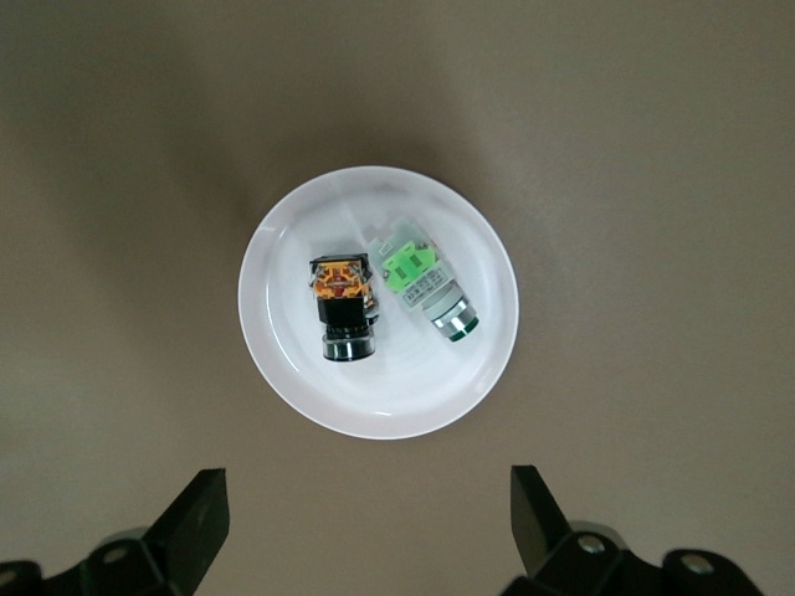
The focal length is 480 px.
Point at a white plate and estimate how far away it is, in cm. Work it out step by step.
Position in the image: (420, 381)
Edges: (278, 203), (477, 402)
Size in pixels = √((477 - 278)² + (402 - 203)²) = 281 px
Real size ≈ 18.4 cm
Depth = focal length · real size / size in pixels = 480 · 18.4 / 281 = 31.4 cm
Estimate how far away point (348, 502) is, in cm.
37.3
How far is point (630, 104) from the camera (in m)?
0.28
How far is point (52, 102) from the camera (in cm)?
31.7
